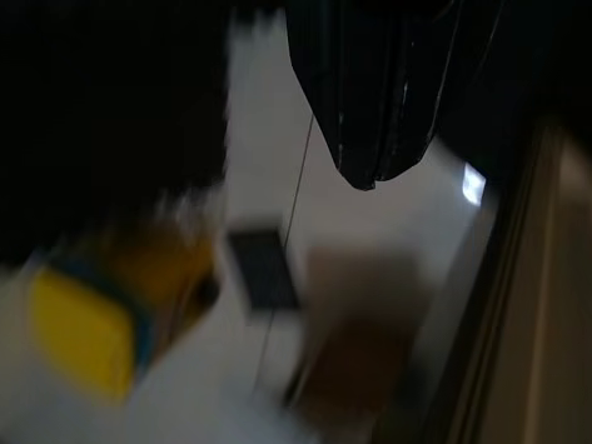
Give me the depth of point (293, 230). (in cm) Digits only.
105.8
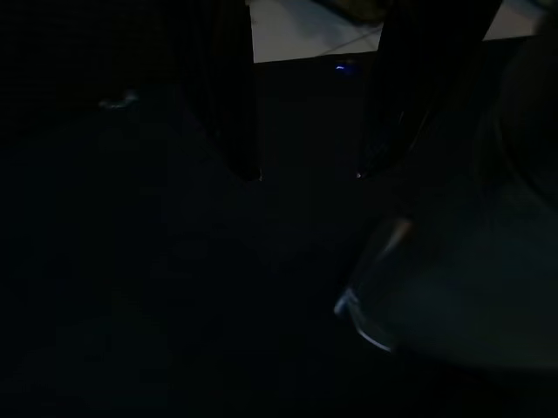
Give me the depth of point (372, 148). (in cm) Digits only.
8.8
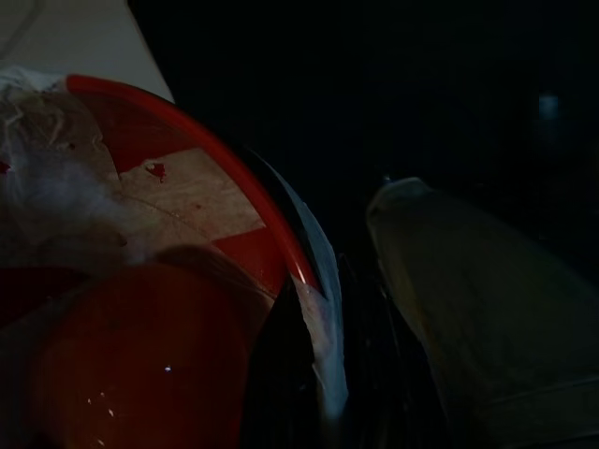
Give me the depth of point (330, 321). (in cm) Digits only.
6.9
